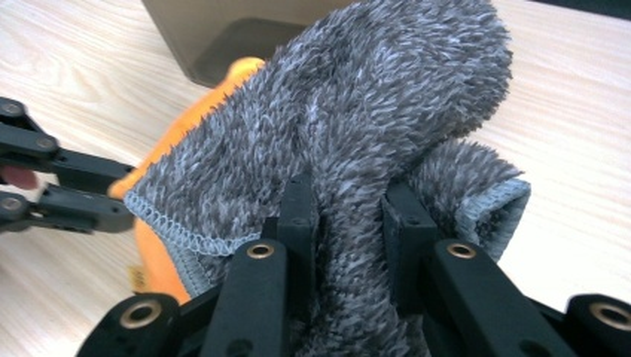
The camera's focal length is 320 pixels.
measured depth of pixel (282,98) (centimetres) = 10.0
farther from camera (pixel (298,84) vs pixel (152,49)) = pixel (152,49)
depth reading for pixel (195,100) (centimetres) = 29.7
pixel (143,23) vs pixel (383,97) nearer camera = pixel (383,97)
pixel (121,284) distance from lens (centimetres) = 20.2
